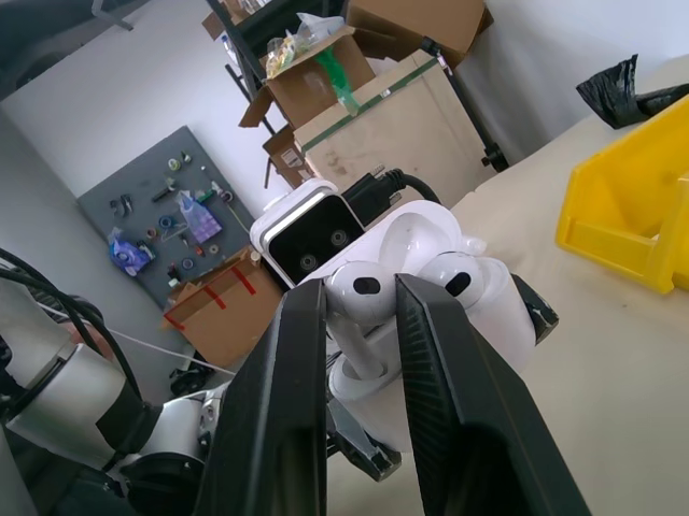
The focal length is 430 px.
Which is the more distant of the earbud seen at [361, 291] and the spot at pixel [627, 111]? the spot at pixel [627, 111]
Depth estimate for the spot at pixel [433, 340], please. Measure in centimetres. 7.0 centimetres
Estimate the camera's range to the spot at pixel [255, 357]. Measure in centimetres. 7.0 centimetres
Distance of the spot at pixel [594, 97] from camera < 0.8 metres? yes
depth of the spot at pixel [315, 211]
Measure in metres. 0.186 metres
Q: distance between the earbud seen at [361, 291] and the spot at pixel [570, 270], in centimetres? 32.4 centimetres
